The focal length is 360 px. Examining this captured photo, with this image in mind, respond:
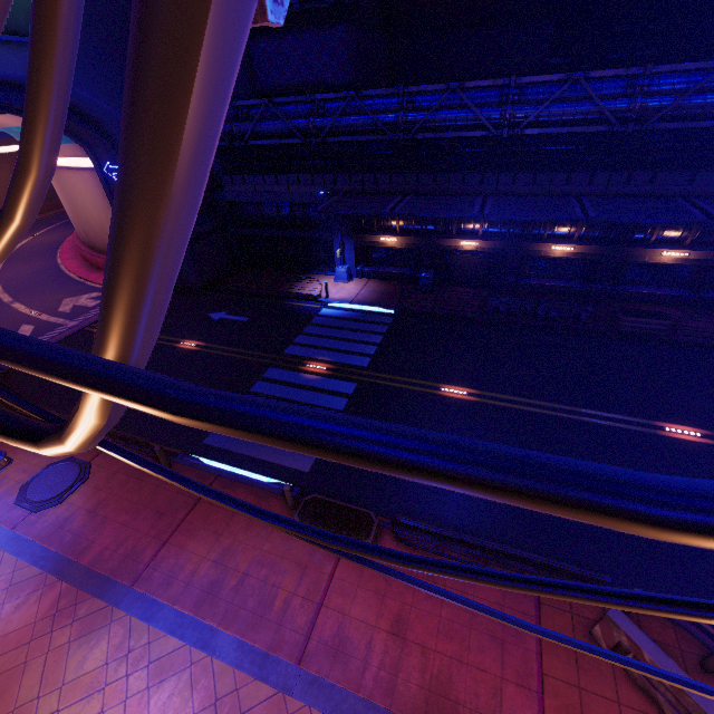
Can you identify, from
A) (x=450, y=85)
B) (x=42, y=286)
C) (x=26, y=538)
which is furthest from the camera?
(x=42, y=286)

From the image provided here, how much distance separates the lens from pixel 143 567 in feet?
32.5

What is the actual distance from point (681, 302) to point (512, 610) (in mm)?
19918

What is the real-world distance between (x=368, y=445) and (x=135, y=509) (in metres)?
13.7

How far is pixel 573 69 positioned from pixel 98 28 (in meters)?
33.2

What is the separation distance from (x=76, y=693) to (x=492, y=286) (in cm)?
2391

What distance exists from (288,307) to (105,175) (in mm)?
14661

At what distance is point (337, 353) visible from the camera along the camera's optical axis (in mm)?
18203

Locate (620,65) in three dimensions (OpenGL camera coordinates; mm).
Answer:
(21248, 23494, -28750)

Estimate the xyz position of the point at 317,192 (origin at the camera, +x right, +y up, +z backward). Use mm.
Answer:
(-2529, 10508, -22797)

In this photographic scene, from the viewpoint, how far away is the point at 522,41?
23.8 metres

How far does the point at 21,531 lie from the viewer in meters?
11.0

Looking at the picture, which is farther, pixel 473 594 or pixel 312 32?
pixel 312 32

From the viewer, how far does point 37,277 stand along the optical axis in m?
30.1

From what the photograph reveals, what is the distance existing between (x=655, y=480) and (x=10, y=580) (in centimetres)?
1487

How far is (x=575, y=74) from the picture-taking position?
1471 centimetres

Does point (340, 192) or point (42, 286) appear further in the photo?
point (42, 286)

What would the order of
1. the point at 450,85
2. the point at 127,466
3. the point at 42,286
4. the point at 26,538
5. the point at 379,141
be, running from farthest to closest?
the point at 42,286 → the point at 379,141 → the point at 450,85 → the point at 127,466 → the point at 26,538

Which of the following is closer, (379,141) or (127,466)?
(127,466)

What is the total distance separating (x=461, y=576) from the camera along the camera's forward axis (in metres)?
1.75

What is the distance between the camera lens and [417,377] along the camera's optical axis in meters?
16.2

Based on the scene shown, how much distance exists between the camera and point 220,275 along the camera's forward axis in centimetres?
2709

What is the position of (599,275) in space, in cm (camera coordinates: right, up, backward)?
(1391, 470, -2047)
